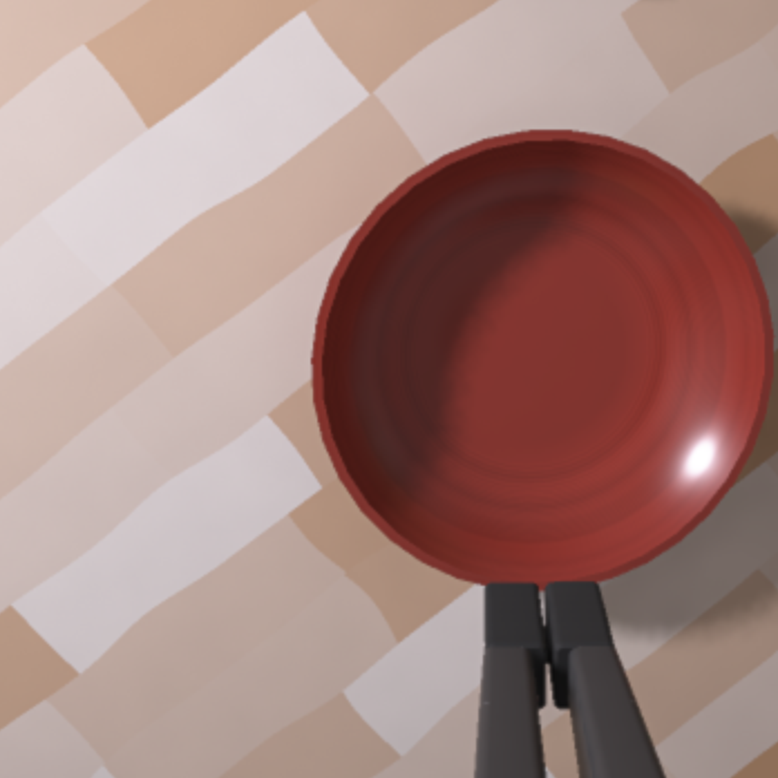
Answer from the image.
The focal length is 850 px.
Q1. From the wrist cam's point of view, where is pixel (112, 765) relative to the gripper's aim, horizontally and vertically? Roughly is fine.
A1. left: 5 inches, down: 5 inches

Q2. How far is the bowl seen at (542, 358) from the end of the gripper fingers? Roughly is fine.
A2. 6 inches

